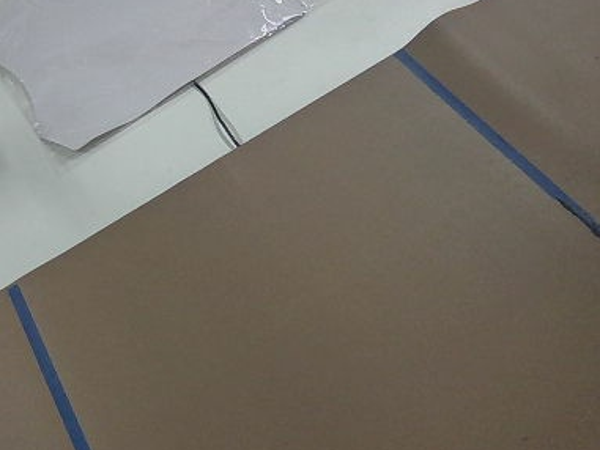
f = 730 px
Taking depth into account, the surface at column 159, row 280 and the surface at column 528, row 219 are 0.288 metres apart.
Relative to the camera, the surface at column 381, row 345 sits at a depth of 0.538 metres.
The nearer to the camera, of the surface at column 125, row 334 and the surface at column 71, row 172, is the surface at column 125, row 334.
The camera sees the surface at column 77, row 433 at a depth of 0.532 metres.
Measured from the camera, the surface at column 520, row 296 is 0.545 metres away.
